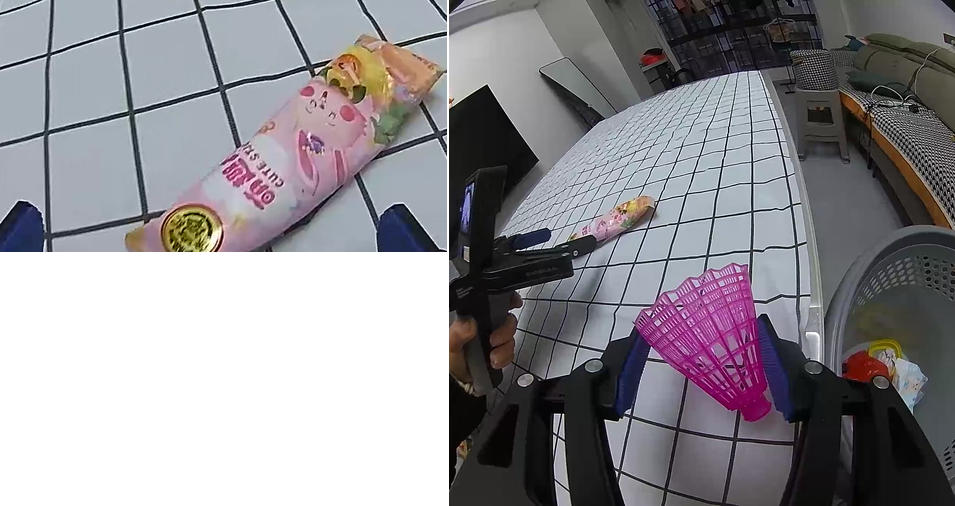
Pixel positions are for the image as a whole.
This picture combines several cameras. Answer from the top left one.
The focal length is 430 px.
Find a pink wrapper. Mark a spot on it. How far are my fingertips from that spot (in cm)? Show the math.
Where the fingertips would meet: pixel (211, 200), depth ≈ 13.1 cm
Pink wrapper: pixel (288, 172), depth ≈ 13.2 cm
Forward = object depth - fingertip depth = 13.2 - 13.1 = 0.1 cm
Right of the fingertips ≈ 2.4 cm
Down from the fingertips ≈ -0.8 cm
Distance = √(forward² + right² + down²) = √(0.1² + 2.4² + (-0.8)²) = 2.5 cm
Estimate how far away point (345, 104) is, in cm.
14.6
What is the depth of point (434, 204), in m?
0.136
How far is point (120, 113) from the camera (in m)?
0.177
